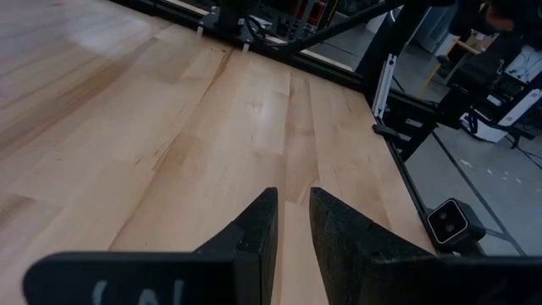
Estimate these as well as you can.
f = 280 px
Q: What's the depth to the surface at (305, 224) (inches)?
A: 11.6 inches.
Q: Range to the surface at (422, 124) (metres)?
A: 0.725 metres.
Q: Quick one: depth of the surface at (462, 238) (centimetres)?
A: 30.7 centimetres.
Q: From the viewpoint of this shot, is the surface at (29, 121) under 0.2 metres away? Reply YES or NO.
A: NO.
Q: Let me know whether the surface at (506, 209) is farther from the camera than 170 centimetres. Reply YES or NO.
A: YES.
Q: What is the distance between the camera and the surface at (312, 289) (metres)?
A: 0.241 metres.
